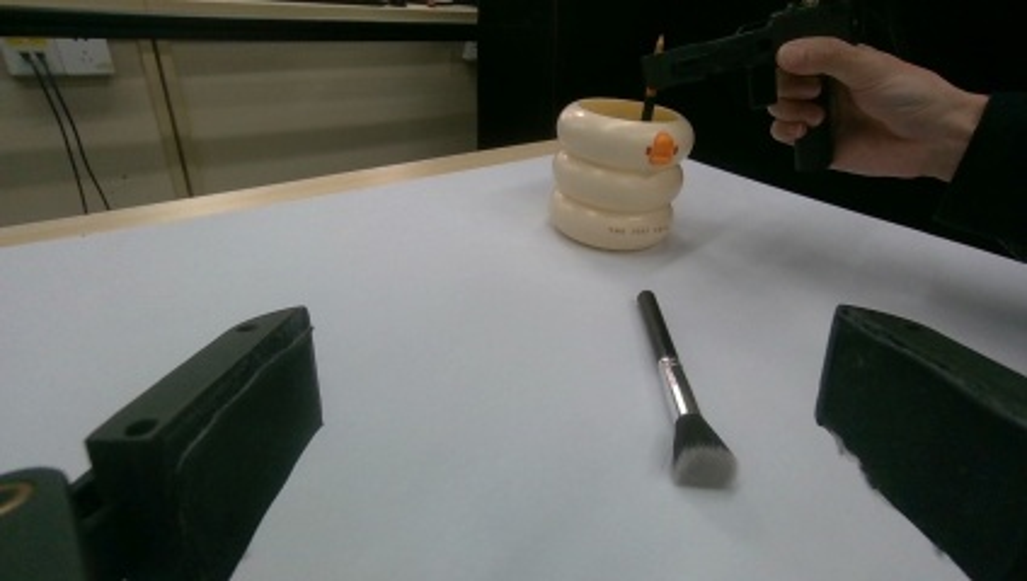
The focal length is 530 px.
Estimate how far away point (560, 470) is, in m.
0.216
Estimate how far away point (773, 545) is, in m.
0.193
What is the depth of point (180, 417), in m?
0.063
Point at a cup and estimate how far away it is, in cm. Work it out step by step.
Position in the image: (618, 175)
Endpoints: (552, 166), (682, 182)
Apparent size = √((682 − 552)² + (182 − 166)²) = 131 px
True size ≈ 9.7 cm
Distance = focal length × true size / apparent size = 530 × 9.7 / 131 = 39.2 cm
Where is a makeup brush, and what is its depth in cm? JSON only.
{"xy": [703, 458], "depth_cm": 20.8}
